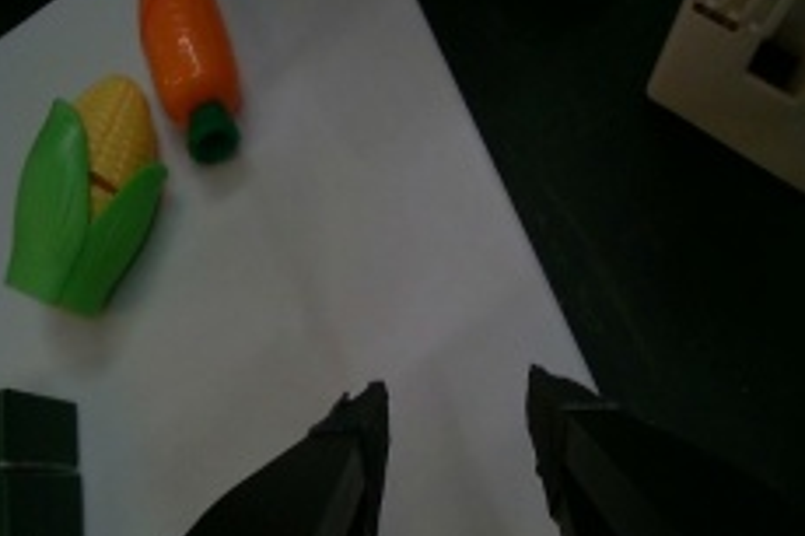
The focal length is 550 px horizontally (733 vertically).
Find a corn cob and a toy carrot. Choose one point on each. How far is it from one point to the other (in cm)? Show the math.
Corn cob: pixel (89, 187), depth ≈ 17.5 cm
Toy carrot: pixel (183, 29), depth ≈ 18.9 cm
Offset across the image ≈ 5.0 cm
Depth offset = 18.9 − 17.5 = 1.4 cm
Straight-line distance = √(offset across the image² + depth offset²) = √(5.0² + 1.4²) = 5.2 cm
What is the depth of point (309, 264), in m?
0.201
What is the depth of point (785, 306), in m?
0.181
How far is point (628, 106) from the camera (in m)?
0.200
